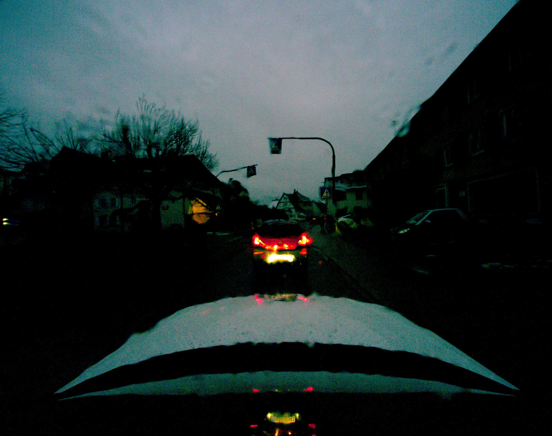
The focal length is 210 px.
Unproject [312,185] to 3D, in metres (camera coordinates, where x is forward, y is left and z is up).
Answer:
(12.52, -1.98, 1.84)

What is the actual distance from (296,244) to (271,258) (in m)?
0.81

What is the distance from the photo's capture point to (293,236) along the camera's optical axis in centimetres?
568

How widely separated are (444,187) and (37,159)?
22884mm

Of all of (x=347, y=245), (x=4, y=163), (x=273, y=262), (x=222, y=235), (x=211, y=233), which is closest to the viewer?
(x=273, y=262)

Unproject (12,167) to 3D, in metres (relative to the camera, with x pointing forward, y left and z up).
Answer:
(12.80, 16.57, 3.02)

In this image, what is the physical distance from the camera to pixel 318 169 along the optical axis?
1227cm

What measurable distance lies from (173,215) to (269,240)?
73.5 ft

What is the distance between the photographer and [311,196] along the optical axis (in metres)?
12.6

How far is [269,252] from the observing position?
5.59 meters

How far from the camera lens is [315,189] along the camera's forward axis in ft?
40.7

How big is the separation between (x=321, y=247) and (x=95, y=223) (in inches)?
1179

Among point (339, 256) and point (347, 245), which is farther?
point (347, 245)

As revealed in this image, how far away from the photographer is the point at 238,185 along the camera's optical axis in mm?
57382

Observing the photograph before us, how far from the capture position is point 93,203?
26.1 metres

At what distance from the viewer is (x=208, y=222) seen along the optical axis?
2487 centimetres

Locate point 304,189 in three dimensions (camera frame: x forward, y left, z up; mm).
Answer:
(12669, -1503, 1630)

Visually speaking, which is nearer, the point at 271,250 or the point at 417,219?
the point at 271,250

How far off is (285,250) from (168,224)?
2304 centimetres

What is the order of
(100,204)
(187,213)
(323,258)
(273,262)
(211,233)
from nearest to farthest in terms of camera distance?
(273,262) < (323,258) < (211,233) < (187,213) < (100,204)

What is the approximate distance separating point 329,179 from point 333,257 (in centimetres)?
3498

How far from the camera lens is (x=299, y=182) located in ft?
40.5
